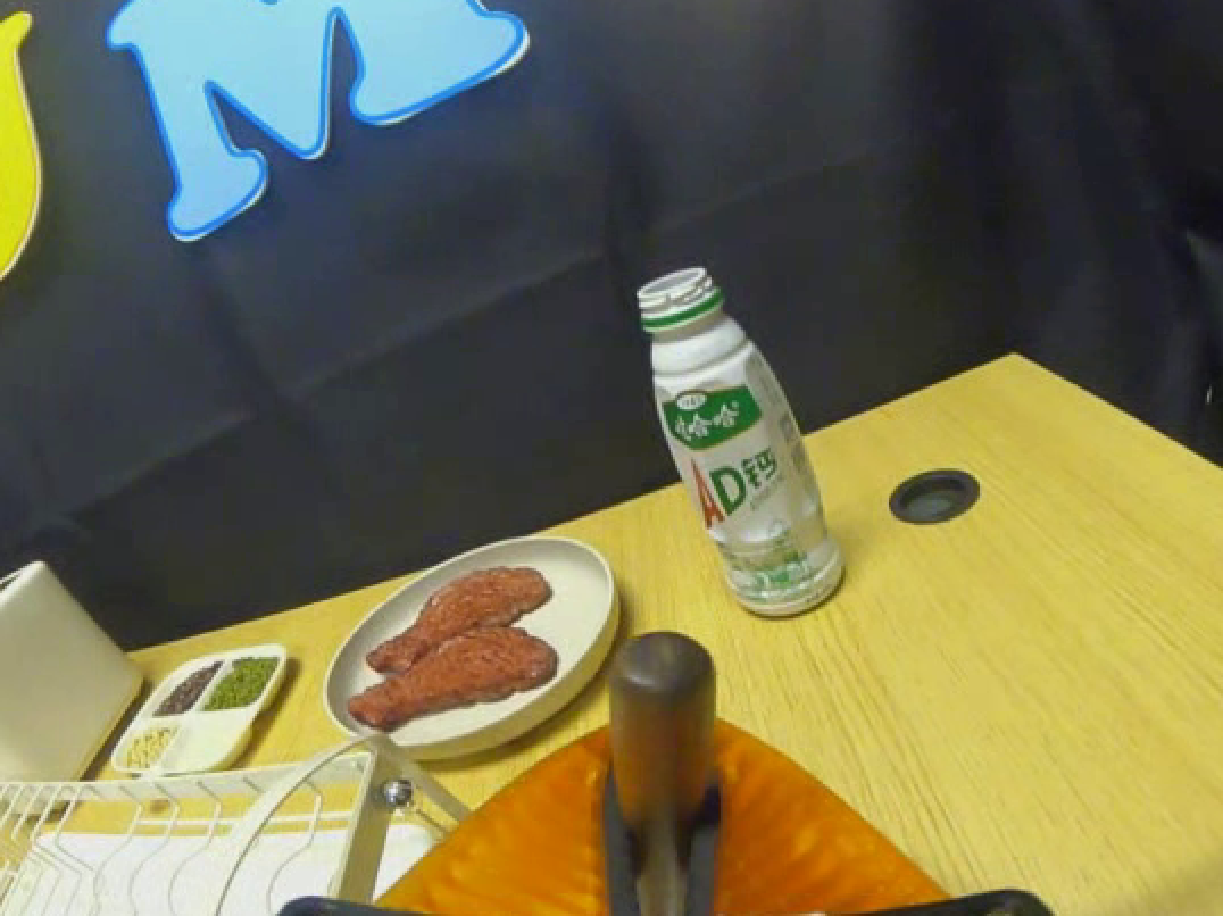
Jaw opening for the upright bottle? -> 58 mm
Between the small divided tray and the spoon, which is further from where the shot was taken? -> The small divided tray
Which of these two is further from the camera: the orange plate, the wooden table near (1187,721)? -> The wooden table
